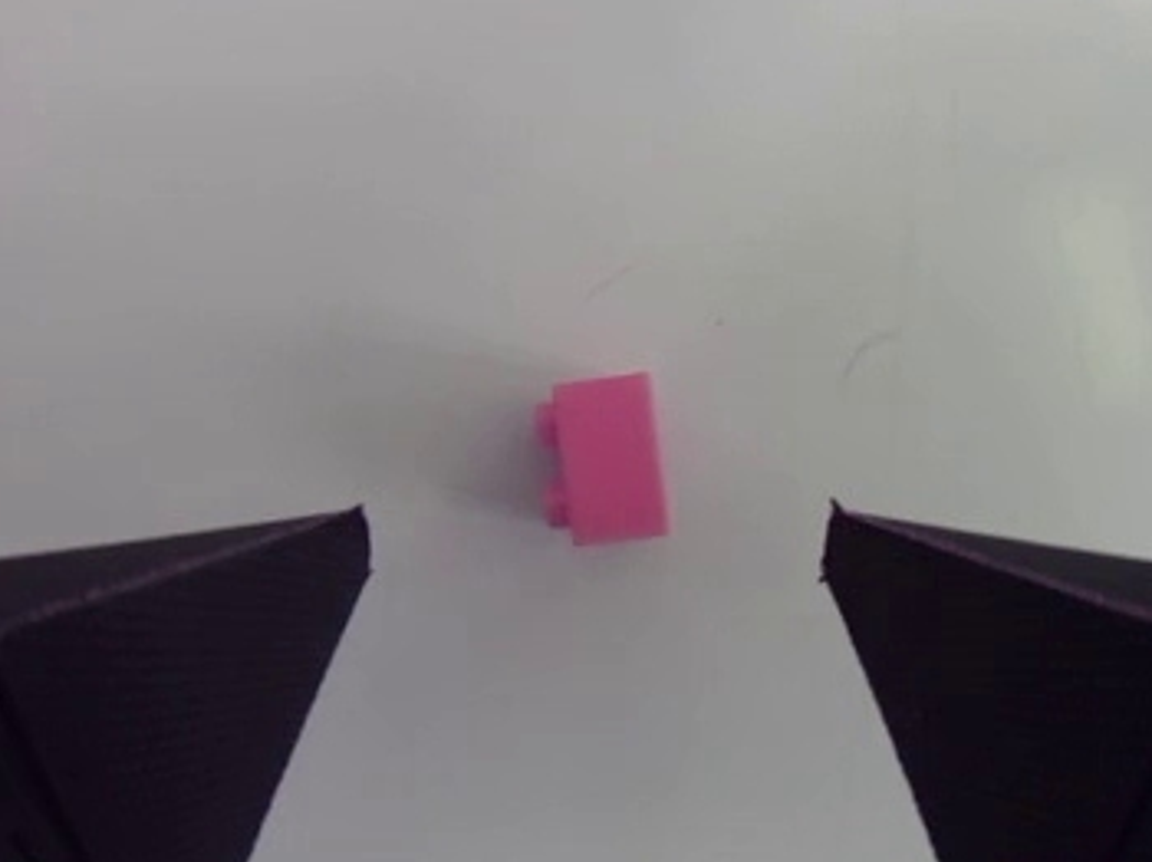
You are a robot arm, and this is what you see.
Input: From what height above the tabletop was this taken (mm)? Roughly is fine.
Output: about 173 mm
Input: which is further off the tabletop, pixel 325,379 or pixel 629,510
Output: pixel 629,510
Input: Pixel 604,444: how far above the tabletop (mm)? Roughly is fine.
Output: about 32 mm
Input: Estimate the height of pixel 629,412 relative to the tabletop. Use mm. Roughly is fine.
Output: about 32 mm
